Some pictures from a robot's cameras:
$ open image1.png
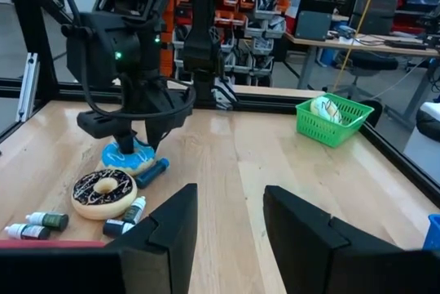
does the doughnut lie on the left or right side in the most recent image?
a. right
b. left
b
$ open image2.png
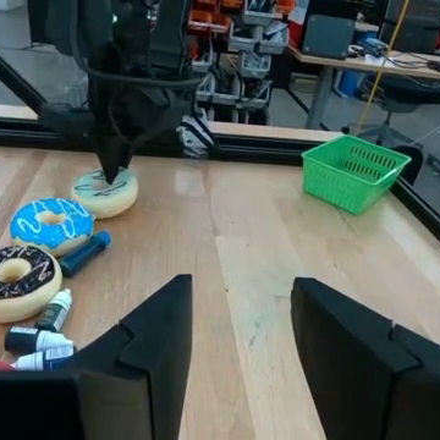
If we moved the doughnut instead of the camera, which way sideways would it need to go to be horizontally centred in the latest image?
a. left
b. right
b
